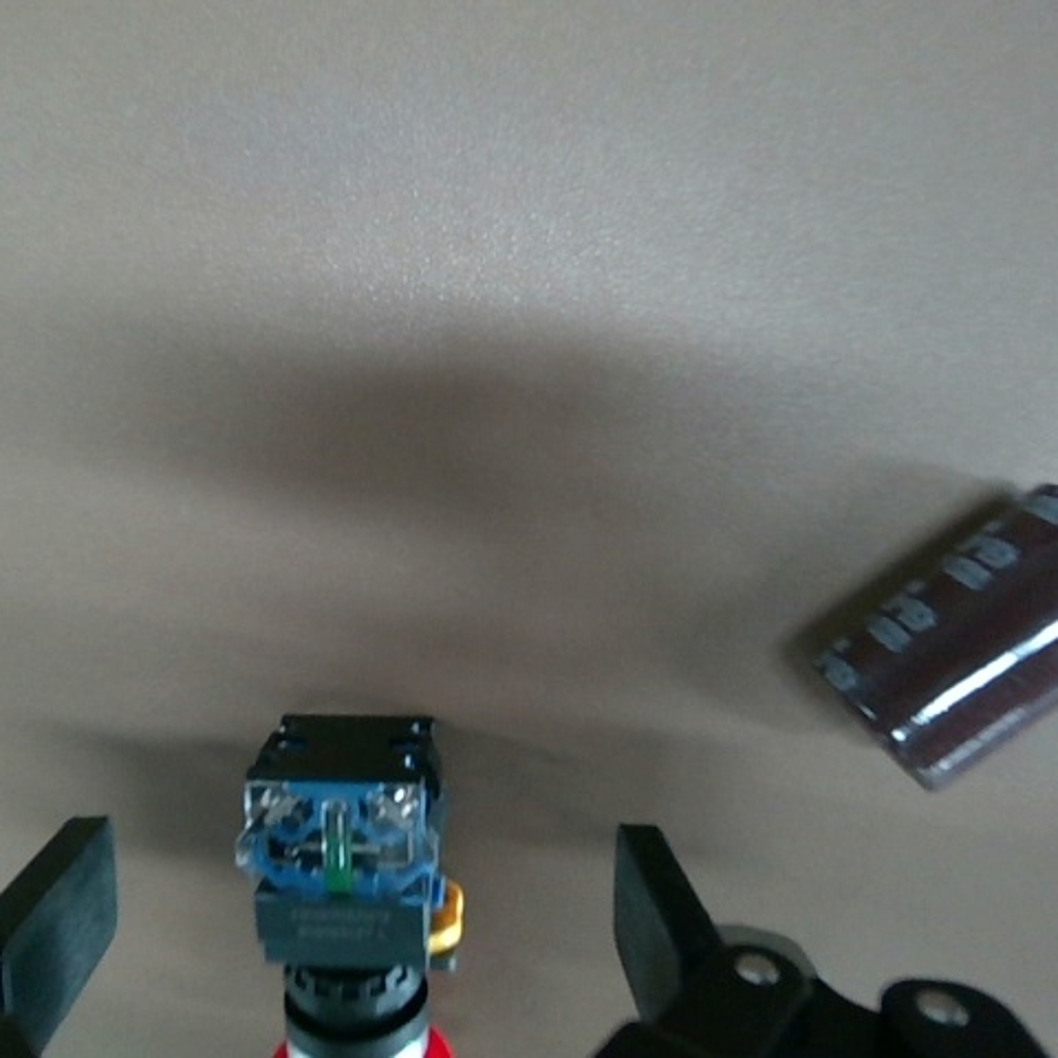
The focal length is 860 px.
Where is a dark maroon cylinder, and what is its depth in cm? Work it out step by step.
Location: (979, 640)
Endpoints: (932, 543), (1050, 709)
Span in pixels = sqrt((1050 - 932)^2 + (709 - 543)^2) = 204 px
Physical span ≈ 3.4 cm
Distance from the camera = focal length * physical span / span in pixels = 860 * 3.4 / 204 = 14.3 cm
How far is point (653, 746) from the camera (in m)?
0.174
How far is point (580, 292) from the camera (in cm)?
15.6
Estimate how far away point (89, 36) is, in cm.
15.3
